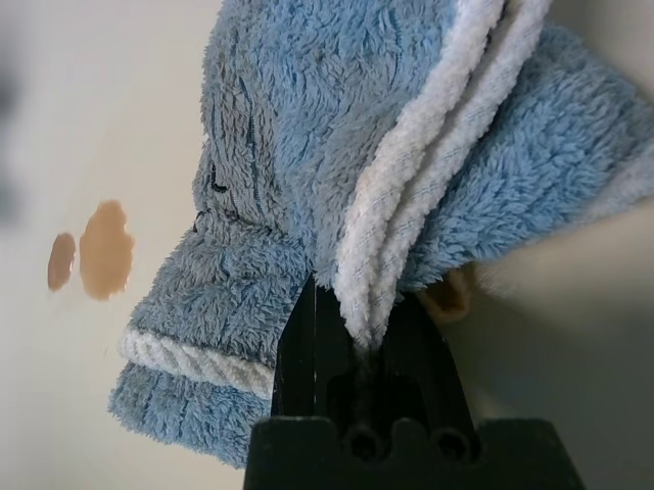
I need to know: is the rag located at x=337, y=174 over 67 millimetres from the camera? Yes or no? Yes.
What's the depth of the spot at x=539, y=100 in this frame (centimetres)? 8.7 centimetres, roughly.
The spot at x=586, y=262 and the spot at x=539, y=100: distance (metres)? It's about 0.046 metres.
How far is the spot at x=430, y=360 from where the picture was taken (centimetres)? That's 8.2 centimetres.
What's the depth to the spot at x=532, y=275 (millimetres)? Maybe 111 millimetres.
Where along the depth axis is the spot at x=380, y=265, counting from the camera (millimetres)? 90 millimetres.
